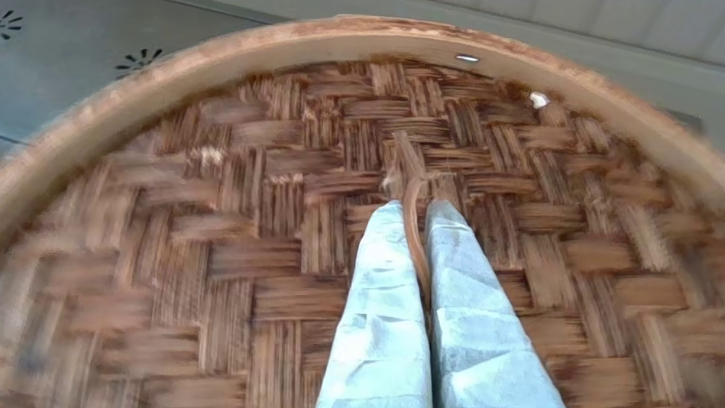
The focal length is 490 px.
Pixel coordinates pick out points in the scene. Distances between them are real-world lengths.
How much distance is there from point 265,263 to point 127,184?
65mm

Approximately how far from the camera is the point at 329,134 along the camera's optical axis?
20.8 cm

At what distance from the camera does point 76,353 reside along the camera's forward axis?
0.15 metres

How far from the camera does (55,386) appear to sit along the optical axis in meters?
0.14

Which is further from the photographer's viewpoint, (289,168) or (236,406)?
(289,168)

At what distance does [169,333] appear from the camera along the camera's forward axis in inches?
6.17

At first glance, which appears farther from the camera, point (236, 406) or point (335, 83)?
point (335, 83)

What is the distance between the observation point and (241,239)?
179 millimetres

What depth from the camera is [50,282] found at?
6.53 inches

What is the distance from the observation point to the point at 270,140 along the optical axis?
0.676 feet

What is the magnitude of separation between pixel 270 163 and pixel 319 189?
24 mm

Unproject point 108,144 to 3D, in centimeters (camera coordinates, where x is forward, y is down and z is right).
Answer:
(19.9, -2.3, -10.1)

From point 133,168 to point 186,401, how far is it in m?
0.10

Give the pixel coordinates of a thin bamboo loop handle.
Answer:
(413, 220)

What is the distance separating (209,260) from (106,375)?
47 millimetres

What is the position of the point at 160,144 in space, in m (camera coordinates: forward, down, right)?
(0.203, -0.024, -0.082)

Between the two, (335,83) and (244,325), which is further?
(335,83)

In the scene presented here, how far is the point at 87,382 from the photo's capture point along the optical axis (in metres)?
0.15
